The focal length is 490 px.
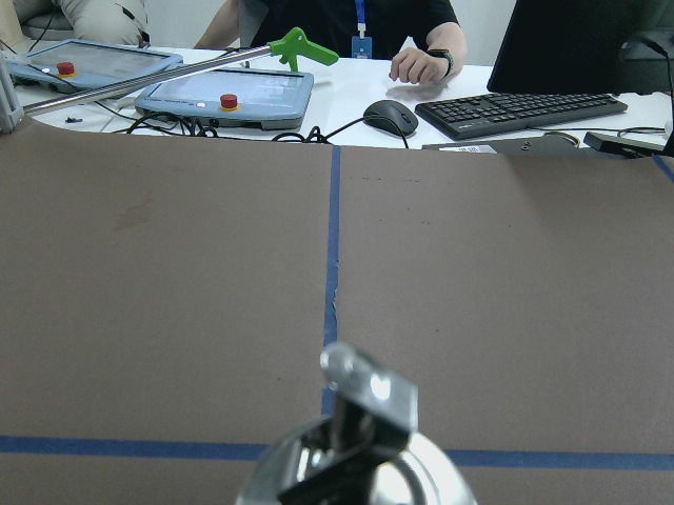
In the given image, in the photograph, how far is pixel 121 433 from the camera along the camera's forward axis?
0.286m

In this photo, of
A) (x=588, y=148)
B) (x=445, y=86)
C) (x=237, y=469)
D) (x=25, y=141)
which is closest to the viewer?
(x=237, y=469)

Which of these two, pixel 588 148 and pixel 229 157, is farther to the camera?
pixel 588 148

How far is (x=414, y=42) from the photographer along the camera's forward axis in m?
1.198

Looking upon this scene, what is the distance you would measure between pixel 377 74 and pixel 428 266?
80.2 cm

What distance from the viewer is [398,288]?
1.313 feet

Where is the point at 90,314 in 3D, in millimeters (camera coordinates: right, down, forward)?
(-183, 47, 358)

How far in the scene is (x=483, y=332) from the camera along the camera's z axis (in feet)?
1.206

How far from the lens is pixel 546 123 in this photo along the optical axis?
0.932 meters

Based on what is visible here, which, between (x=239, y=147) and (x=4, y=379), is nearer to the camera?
(x=4, y=379)

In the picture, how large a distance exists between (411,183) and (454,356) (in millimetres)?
240

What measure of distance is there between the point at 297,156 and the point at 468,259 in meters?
0.242

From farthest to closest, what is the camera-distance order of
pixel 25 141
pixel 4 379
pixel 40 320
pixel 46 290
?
pixel 25 141
pixel 46 290
pixel 40 320
pixel 4 379

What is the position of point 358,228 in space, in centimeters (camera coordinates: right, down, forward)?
(1.9, -2.1, 46.4)

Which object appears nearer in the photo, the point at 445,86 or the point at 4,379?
the point at 4,379

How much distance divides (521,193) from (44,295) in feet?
1.523

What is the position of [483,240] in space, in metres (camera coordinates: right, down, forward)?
(0.138, -0.010, 0.460)

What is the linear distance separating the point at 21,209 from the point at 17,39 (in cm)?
95.4

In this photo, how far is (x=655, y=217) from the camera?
1.671 feet

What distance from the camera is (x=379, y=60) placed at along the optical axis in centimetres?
118.5

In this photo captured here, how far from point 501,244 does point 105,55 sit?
0.953 metres

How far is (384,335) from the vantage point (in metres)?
0.360

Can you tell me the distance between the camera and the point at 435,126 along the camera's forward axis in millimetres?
900
